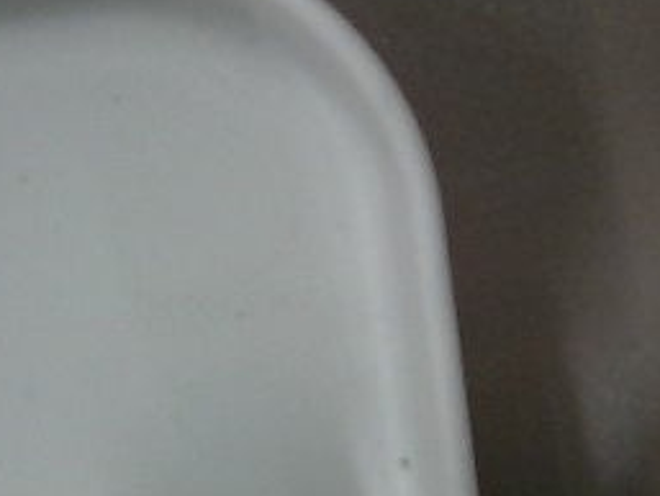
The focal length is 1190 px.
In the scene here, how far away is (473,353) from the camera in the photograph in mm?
142

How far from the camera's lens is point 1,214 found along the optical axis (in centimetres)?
13.8

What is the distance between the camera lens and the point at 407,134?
135 mm

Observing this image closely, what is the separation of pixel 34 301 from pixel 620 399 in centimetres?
7.1

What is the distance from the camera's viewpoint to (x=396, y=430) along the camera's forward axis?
143 mm

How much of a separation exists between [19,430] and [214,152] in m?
0.040

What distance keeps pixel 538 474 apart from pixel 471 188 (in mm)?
37

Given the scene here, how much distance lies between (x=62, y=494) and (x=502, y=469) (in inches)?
2.08

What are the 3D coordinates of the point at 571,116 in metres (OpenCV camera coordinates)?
(0.028, -0.015, 0.135)

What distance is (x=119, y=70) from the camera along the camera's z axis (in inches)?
5.31

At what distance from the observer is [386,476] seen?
0.144 metres

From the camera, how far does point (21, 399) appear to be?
0.469 ft

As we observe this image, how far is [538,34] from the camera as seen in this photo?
13.3 centimetres

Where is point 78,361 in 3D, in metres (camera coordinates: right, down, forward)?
(-0.029, 0.013, 0.142)

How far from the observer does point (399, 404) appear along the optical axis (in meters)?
0.143

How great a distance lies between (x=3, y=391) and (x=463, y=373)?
54mm

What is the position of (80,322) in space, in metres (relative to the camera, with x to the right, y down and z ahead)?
(-0.029, 0.009, 0.141)

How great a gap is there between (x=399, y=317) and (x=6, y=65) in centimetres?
5.3
